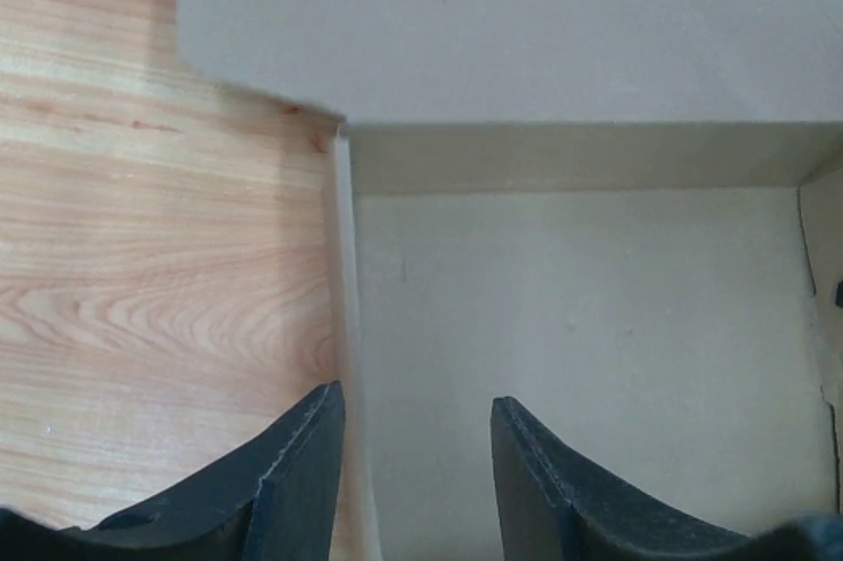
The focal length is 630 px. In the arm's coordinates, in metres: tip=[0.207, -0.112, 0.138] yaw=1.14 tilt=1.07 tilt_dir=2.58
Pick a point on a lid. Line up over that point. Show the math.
Lid: pixel (363, 26)
Spot straight below the gripper: (347, 421)
Gap right in the image ~ -0.004 m
Gap up in the image ~ 0.165 m
Image right, in the arm's axes = (cos(yaw), sin(yaw)) = (cos(1.14), sin(1.14)) = (0.418, 0.909)
Image up, in the arm's axes = (-sin(yaw), cos(yaw)) = (-0.909, 0.418)
Move = gap right * image right + gap up * image up = -0.004 * (0.418, 0.909) + 0.165 * (-0.909, 0.418) = (-0.152, 0.065) m
Goal = tip + move = (0.207, -0.112) + (-0.152, 0.065) = (0.055, -0.047) m
Length of the move = sqrt((-0.152)**2 + 0.065**2) = 0.165 m
Lined up before the move (within 0.02 m)? 0.165 >= 0.02, so no
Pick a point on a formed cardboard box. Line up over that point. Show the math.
Formed cardboard box: pixel (618, 158)
Spot straight below the gripper: (347, 421)
Gap right in the image ~ 0.117 m
Gap up in the image ~ 0.123 m
Image right, in the arm's axes = (cos(yaw), sin(yaw)) = (cos(1.14), sin(1.14)) = (0.418, 0.909)
Image up, in the arm's axes = (-sin(yaw), cos(yaw)) = (-0.909, 0.418)
Move = gap right * image right + gap up * image up = 0.117 * (0.418, 0.909) + 0.123 * (-0.909, 0.418) = (-0.063, 0.158) m
Goal = tip + move = (0.207, -0.112) + (-0.063, 0.158) = (0.144, 0.046) m
Length of the move = sqrt((-0.063)**2 + 0.158**2) = 0.170 m
Lined up before the move (within 0.02 m)? 0.170 >= 0.02, so no
